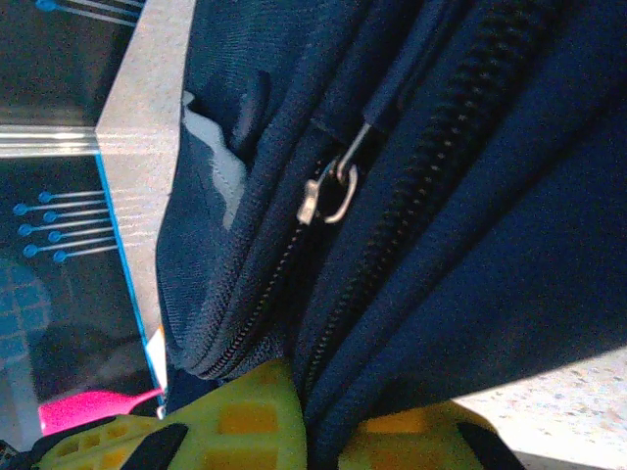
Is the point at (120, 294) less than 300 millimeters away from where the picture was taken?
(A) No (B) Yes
A
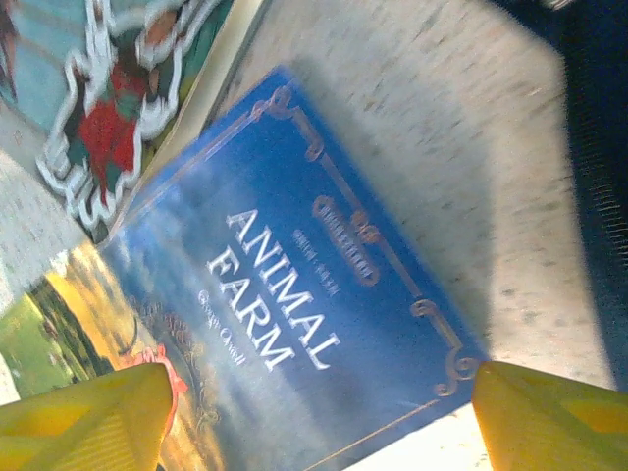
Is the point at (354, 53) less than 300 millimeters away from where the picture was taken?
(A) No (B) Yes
B
